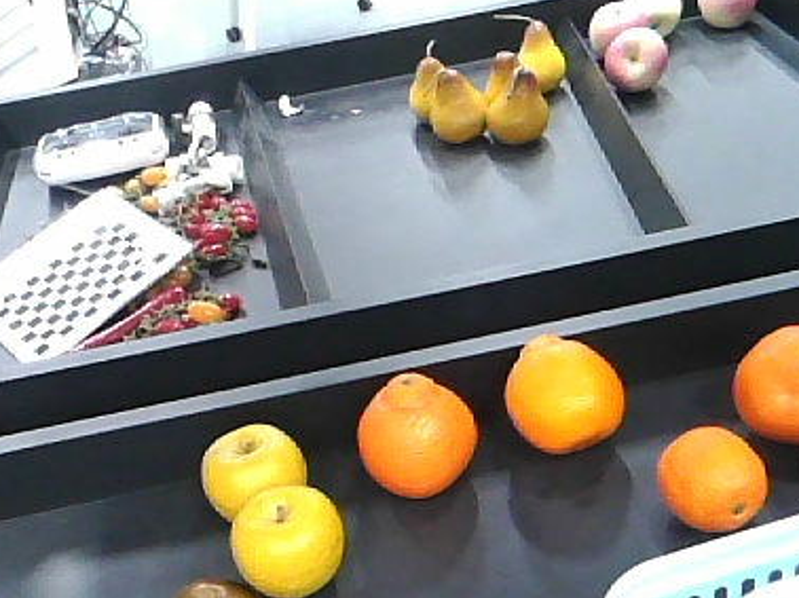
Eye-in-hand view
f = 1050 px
[request] width of the orange at (x=419, y=430) (centimetres)? Reply in plain English.
[reply] roughly 8.9 cm
[request] what is distance of the orange at (x=419, y=430) to the camera
Measure in centimetres. Reply in plain English.
[reply] Somewhere near 78.1 cm.
